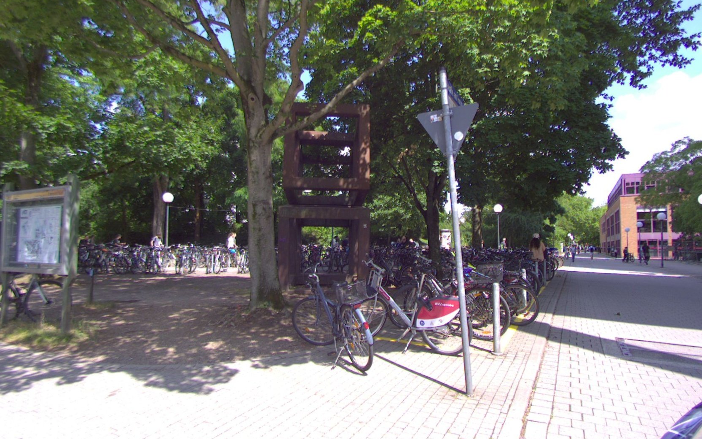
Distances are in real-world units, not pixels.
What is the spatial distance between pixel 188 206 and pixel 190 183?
5.61 meters

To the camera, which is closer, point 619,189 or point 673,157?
point 673,157

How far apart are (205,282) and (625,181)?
6890cm

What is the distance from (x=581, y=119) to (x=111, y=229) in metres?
35.8

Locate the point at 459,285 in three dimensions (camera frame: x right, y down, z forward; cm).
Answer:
(169, 99, 651)

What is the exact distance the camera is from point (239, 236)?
35960mm

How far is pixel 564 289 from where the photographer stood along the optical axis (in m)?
11.9

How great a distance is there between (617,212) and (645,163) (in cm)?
2496

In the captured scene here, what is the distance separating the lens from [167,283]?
1354 cm

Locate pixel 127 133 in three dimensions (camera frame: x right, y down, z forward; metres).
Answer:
(-6.36, -2.36, 11.82)

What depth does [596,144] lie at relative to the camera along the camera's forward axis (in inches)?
464

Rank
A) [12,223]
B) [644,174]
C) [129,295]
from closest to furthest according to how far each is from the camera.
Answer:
1. [12,223]
2. [129,295]
3. [644,174]

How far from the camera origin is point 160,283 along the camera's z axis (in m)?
13.5

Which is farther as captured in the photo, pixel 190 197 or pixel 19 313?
pixel 190 197

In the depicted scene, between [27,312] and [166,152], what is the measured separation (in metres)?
5.94

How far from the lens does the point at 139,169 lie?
1330 cm

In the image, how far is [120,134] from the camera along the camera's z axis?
463 inches

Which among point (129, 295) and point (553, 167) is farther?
point (553, 167)

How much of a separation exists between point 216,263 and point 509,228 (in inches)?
1371

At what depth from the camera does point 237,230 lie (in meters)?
41.8

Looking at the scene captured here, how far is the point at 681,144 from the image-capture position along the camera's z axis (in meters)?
46.9

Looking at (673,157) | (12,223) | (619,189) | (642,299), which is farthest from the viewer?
(619,189)

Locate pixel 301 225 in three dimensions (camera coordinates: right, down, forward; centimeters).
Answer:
(-171, 19, 1448)
